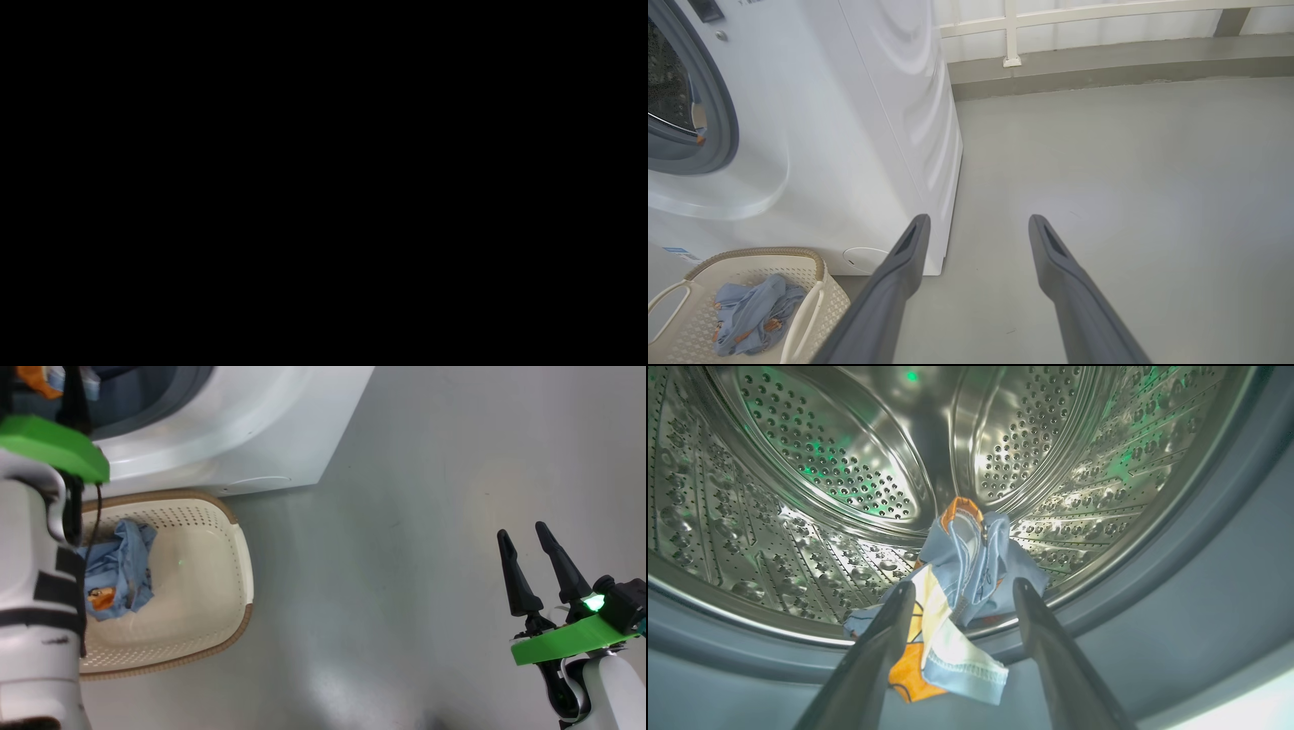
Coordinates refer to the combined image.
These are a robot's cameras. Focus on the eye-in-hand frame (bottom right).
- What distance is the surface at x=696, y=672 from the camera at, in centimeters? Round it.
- 12 cm
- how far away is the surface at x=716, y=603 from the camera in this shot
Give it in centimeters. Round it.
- 14 cm
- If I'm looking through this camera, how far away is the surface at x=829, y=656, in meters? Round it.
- 0.16 m
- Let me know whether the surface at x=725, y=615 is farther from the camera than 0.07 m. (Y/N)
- Y
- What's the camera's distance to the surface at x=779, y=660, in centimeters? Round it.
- 14 cm
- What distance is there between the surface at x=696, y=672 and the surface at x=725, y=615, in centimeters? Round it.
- 3 cm
